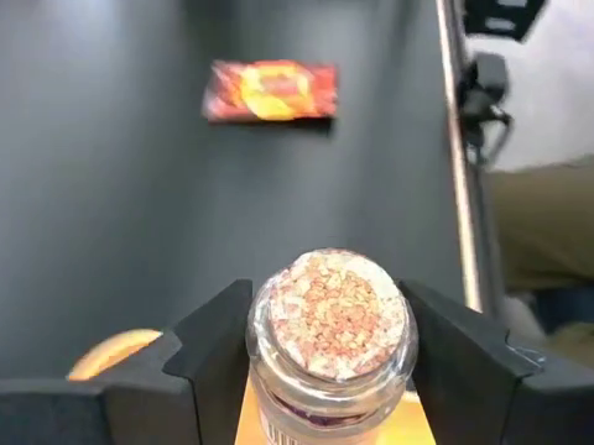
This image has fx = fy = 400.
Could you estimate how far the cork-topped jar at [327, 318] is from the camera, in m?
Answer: 0.083 m
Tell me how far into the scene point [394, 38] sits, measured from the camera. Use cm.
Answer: 45.9 cm
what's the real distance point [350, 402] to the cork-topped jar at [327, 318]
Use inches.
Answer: 0.7 in
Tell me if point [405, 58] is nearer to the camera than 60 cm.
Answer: yes
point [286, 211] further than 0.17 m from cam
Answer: yes
